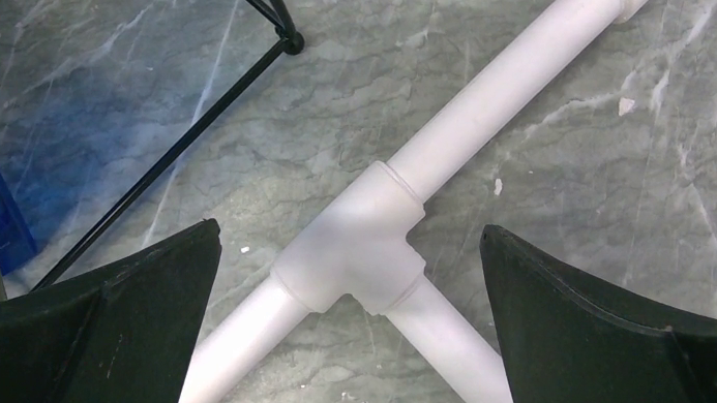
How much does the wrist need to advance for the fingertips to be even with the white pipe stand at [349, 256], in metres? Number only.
0.015
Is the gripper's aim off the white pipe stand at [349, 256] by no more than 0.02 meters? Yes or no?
No
